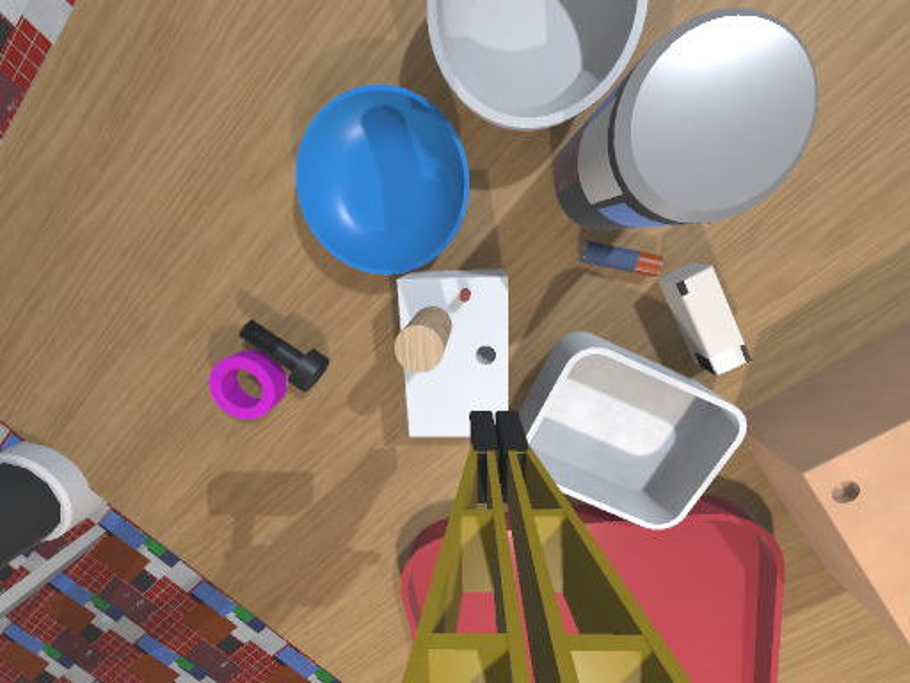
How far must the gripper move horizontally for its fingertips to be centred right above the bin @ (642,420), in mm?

109 mm

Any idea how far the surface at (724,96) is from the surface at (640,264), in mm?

126 mm

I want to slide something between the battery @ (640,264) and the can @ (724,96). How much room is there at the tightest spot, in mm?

7 mm

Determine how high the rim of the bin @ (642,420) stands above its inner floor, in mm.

37 mm

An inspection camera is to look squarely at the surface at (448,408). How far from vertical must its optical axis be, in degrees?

0 degrees

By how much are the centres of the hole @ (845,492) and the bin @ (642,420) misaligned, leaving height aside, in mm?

116 mm

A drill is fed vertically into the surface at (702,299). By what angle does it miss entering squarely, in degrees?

0 degrees

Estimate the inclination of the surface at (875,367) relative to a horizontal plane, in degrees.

90 degrees

